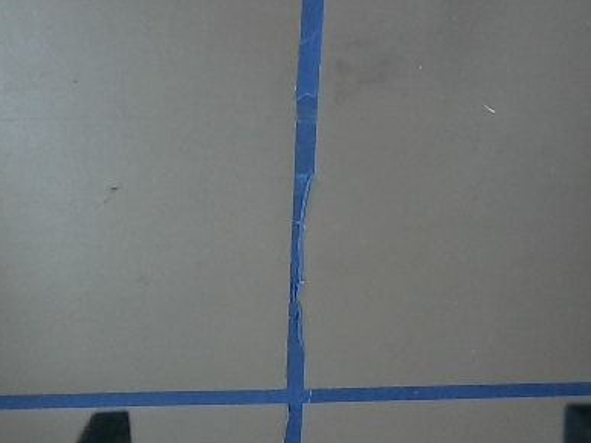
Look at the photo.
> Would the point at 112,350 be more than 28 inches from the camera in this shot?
No.
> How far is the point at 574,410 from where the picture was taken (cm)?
It's roughly 14.5 centimeters from the lens.
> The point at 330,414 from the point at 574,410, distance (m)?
They're about 0.281 meters apart.
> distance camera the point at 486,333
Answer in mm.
Roughly 395 millimeters.
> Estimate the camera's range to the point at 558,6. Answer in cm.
31.4 centimeters.
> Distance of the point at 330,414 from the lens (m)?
0.414 meters, roughly.
